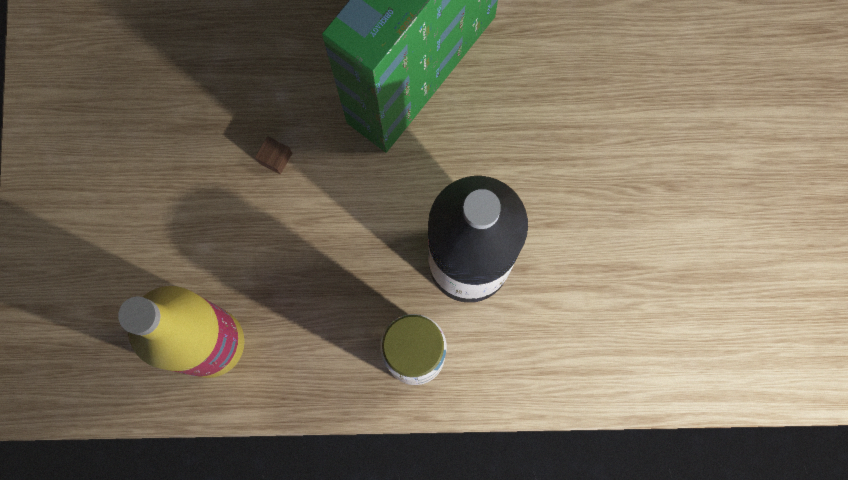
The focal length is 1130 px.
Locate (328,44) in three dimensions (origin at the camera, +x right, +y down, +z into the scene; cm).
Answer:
(-8.3, -16.9, 98.0)

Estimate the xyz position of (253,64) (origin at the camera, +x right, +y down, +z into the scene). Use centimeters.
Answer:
(-19.0, -19.5, 126.0)

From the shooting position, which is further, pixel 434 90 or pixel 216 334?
pixel 434 90

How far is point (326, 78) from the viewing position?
1.256 m

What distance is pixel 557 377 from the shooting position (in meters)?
1.202

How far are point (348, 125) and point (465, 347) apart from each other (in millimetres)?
276

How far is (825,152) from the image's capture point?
124.0 centimetres

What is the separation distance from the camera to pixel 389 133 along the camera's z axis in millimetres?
1185

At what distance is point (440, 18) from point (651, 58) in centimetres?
32.3

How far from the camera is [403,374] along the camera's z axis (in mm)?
1056

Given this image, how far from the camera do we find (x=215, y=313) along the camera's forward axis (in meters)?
1.066

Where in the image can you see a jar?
(413, 349)

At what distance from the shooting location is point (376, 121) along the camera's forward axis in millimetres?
1127

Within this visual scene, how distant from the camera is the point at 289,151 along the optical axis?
1.225 metres

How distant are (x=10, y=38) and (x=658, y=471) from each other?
45.57 inches

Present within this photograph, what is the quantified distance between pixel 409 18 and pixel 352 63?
0.063 metres

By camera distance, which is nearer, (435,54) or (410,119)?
(435,54)

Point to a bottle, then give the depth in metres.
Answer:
(475, 237), 0.944 metres

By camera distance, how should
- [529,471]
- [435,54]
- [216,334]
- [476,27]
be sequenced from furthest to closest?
[529,471] > [476,27] > [435,54] > [216,334]
